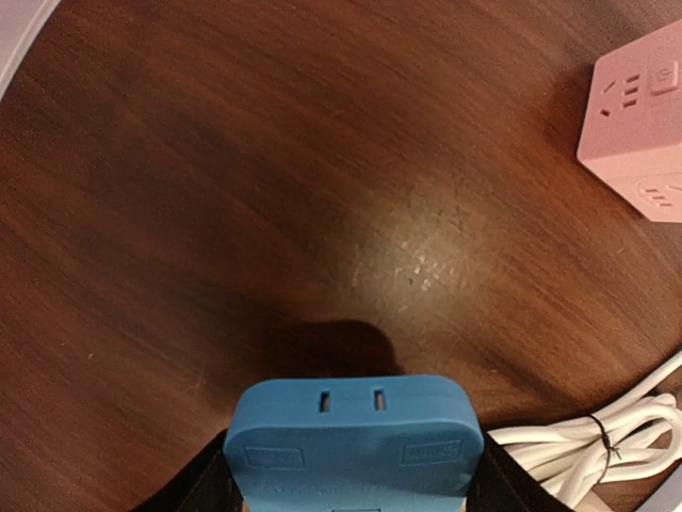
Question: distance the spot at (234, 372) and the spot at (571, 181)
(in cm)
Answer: Around 15.4 centimeters, point to point.

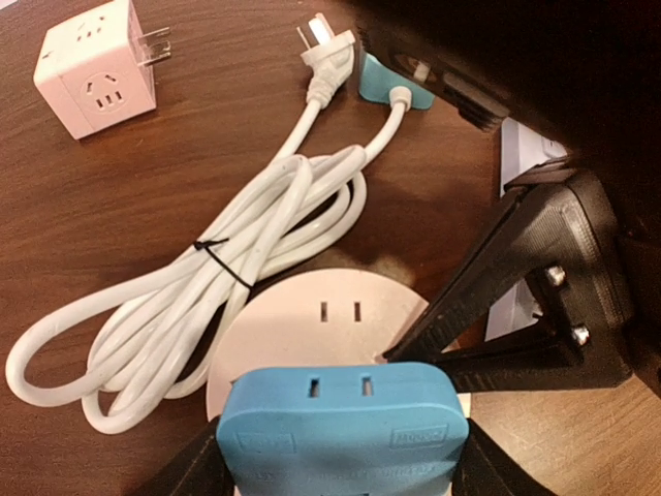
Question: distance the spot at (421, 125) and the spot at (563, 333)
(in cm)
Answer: Around 15.6 centimeters, point to point.

